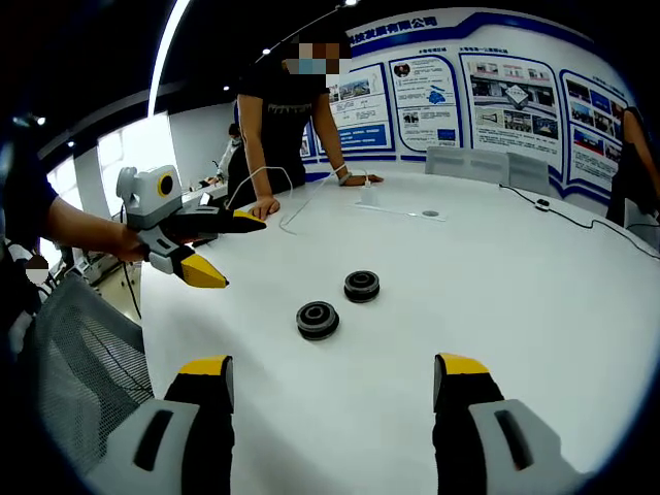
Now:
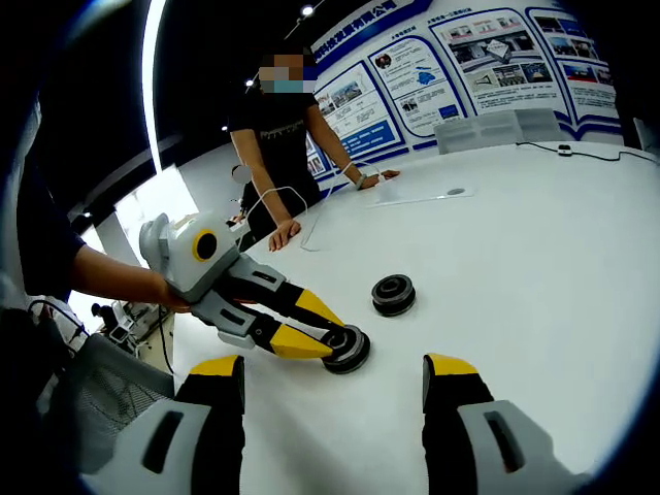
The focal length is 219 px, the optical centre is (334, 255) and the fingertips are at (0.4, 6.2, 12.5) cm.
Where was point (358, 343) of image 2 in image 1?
[330, 318]
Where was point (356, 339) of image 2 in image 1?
[329, 315]
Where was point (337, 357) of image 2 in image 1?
[311, 325]
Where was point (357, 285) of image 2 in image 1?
[330, 271]
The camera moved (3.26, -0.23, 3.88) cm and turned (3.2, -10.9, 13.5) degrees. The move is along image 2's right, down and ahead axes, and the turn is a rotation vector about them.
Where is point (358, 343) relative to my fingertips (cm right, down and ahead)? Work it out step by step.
Match in image 1: (330, 318)
Lens distortion: small
Corrected for the turn = (330, 318) rotated by (-3.2, 10.9, -13.5) degrees = (389, 327)
Shift in x = 389 - 358 = 31 px
Pixels from centre = 389 - 334 = 55 px
Depth = (focal length · move right - pixels from centre · move ahead) / shift = (219 · 3.26 - 55 · 3.88) / 31 = (713.94 - 213.4) / 31 = 500.54 / 31 = 16.1 cm
Right of the camera ≈ 1.9 cm
Down from the camera ≈ 6.9 cm
From the fingertips = (right, down, depth) - fingertips = (1.9, 6.9, 16.1) - (0.4, 6.2, 12.5) = (1.5, 0.7, 3.6) cm
Would closing now pinch that exact spot? no
